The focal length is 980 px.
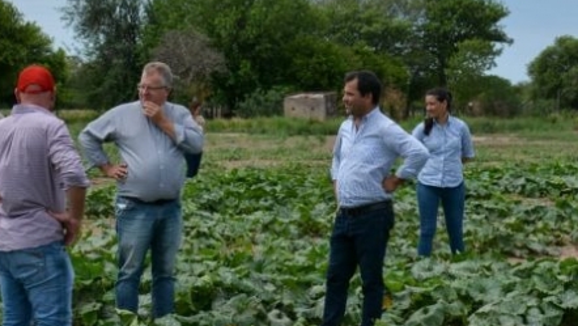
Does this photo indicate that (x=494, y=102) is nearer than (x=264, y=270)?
No

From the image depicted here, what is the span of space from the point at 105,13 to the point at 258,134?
25.3m

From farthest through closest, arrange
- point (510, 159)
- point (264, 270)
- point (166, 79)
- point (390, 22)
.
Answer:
point (390, 22) → point (510, 159) → point (264, 270) → point (166, 79)

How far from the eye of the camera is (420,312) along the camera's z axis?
244 inches

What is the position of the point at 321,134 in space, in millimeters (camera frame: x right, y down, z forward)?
(1284, -1146, 39178)

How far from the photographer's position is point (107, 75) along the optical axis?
59965 millimetres

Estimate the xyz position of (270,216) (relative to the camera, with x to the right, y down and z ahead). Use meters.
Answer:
(-0.22, 0.63, 11.53)

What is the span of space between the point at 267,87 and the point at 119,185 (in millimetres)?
55148

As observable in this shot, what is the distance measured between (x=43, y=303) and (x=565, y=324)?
11.6 feet

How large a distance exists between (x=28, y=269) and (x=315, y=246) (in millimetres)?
4711

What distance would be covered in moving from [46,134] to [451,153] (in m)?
4.40

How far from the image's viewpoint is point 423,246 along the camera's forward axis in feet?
27.0

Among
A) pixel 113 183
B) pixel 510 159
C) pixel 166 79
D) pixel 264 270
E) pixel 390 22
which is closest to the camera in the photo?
pixel 166 79

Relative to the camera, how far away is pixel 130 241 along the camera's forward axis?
5694mm

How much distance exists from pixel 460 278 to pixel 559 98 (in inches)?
2878

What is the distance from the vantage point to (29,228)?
173 inches

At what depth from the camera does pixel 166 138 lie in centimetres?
573

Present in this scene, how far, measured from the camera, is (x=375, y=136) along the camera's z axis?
229 inches

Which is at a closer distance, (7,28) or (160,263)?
(160,263)

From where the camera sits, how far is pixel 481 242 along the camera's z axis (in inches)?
391

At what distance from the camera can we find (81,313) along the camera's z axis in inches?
250

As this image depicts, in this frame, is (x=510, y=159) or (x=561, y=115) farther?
(x=561, y=115)

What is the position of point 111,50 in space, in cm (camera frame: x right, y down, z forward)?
(-1082, -688, 6103)
